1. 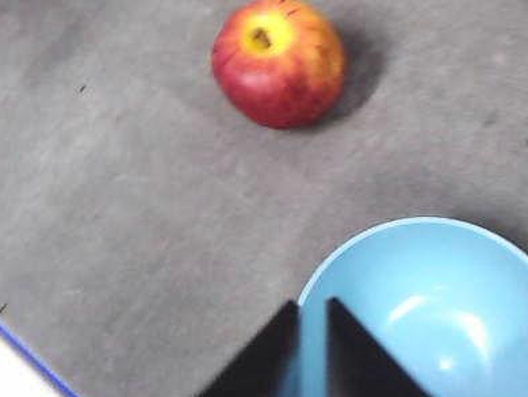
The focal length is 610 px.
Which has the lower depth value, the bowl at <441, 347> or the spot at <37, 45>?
bowl at <441, 347>

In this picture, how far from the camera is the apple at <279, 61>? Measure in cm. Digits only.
31.9

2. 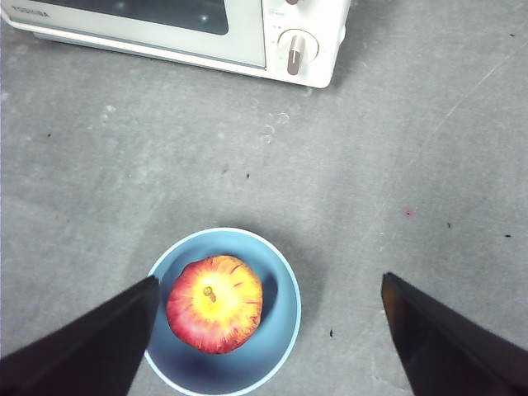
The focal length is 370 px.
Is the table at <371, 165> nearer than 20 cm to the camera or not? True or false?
false

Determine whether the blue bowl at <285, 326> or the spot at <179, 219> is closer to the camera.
blue bowl at <285, 326>

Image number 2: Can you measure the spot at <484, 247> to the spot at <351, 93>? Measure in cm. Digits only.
20.4

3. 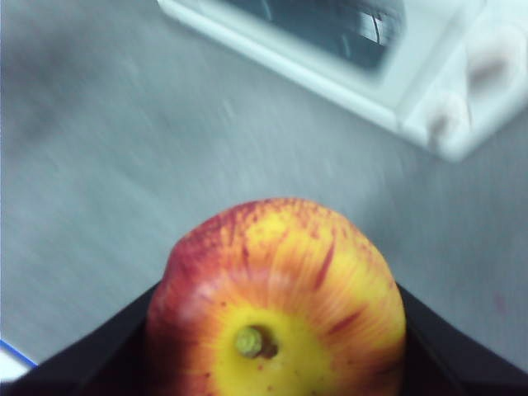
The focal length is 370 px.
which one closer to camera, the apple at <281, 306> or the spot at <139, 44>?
apple at <281, 306>

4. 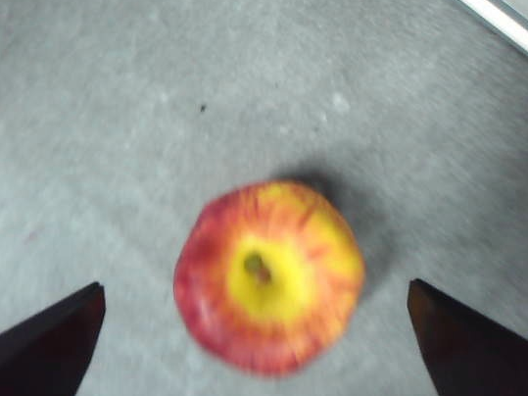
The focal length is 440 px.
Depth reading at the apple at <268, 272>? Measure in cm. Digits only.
15.7

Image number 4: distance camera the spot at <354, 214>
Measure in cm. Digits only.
21.1

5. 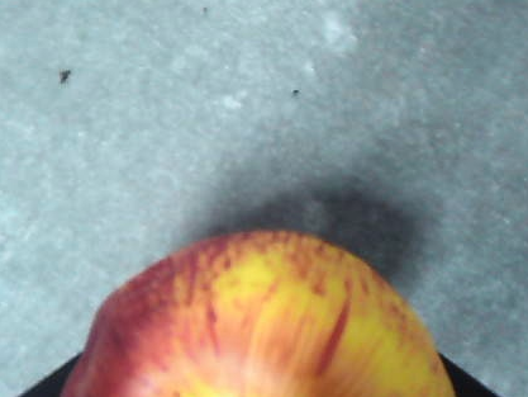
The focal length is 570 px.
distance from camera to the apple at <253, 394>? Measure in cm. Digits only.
7.5

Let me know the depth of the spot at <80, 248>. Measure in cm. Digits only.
14.4

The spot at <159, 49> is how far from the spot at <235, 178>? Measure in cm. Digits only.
3.7

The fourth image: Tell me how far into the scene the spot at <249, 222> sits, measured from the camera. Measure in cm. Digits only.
15.5

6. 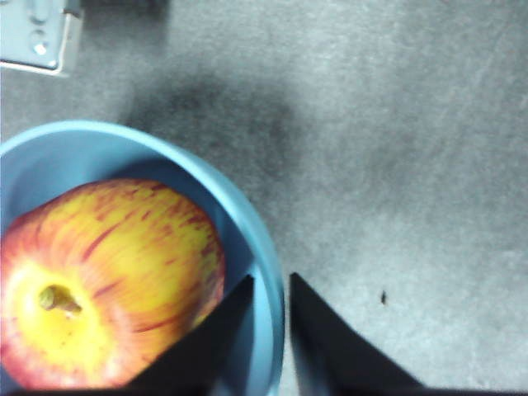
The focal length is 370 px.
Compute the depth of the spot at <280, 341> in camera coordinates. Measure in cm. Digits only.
10.0

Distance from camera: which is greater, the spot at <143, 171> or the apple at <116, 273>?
spot at <143, 171>

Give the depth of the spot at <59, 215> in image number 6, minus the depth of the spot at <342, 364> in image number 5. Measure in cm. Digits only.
3.0

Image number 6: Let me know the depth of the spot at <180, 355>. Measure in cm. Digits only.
7.6

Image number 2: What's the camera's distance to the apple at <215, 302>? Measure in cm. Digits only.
26.7

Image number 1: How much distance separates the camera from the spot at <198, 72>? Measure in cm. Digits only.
41.4

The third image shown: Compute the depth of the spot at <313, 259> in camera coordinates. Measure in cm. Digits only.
7.8

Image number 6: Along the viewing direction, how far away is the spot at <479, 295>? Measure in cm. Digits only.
14.2

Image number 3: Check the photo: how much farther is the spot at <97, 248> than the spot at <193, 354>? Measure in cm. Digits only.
28.3

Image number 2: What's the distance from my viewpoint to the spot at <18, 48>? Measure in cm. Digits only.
43.8

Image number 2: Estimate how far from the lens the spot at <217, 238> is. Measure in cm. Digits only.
30.2

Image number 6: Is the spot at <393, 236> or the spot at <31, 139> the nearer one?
spot at <31, 139>

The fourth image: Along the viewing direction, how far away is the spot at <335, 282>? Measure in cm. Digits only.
15.1

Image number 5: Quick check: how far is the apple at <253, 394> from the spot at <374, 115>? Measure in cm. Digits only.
8.3

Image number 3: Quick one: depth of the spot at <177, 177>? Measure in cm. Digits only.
38.3

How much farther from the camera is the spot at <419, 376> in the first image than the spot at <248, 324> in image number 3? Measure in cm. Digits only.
22.2

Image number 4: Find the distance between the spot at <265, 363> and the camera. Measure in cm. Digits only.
15.2

